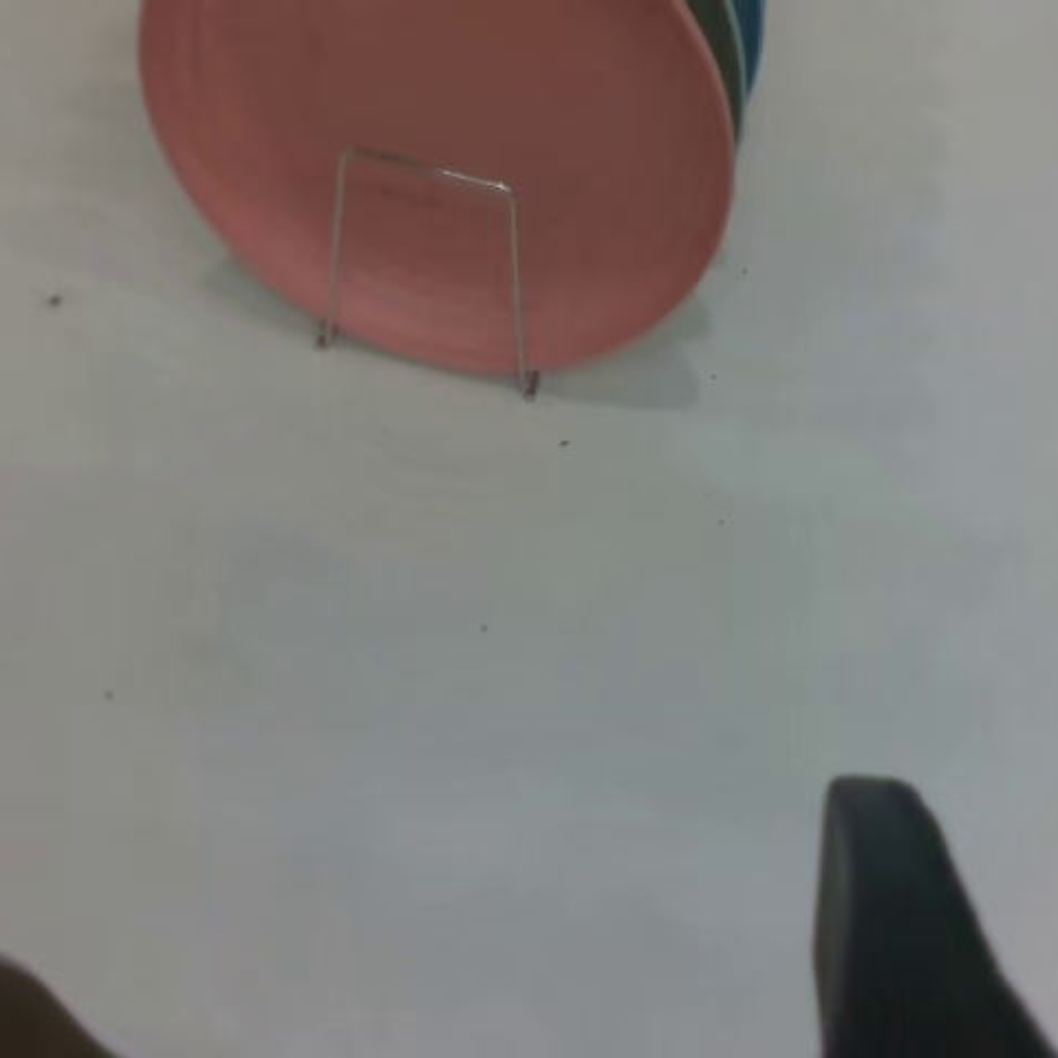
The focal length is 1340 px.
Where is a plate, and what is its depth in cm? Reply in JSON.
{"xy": [448, 89], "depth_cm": 48.6}
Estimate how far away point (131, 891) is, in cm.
41.5
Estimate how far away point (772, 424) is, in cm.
53.3
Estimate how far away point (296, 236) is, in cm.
52.3
